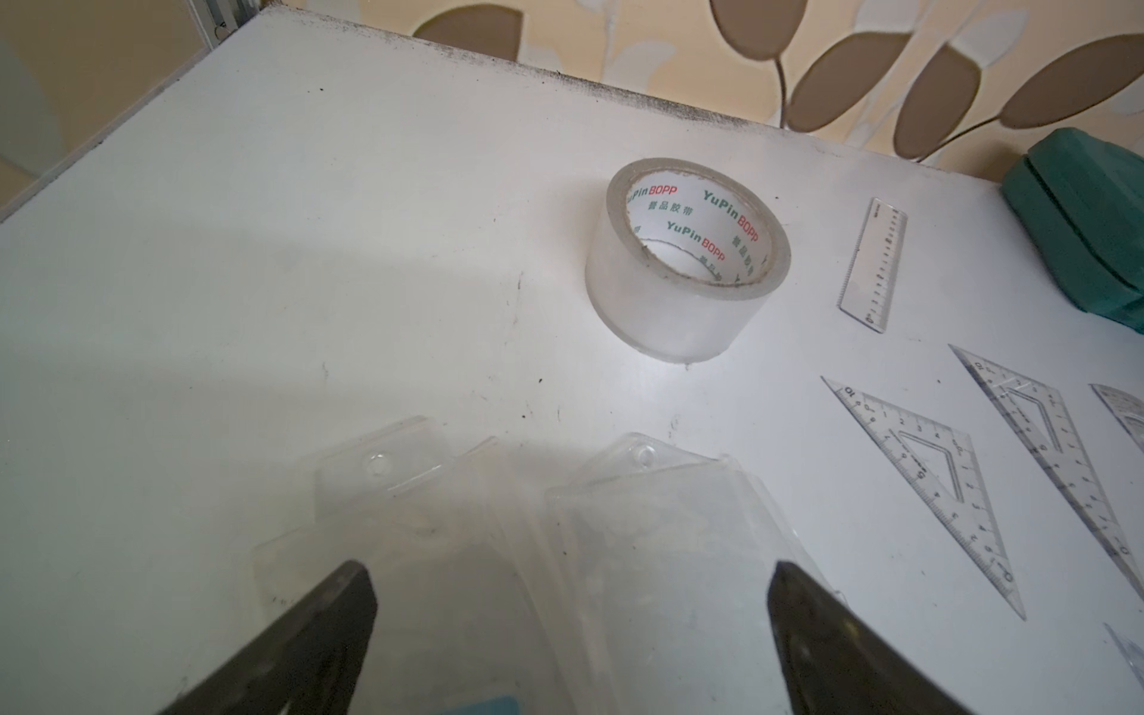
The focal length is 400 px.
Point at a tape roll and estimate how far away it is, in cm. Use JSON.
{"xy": [689, 257], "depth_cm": 25.4}
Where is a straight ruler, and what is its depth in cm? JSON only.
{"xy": [867, 289], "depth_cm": 27.3}
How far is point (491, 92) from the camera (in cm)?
32.2
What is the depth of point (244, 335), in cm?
17.3
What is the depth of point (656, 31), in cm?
35.5
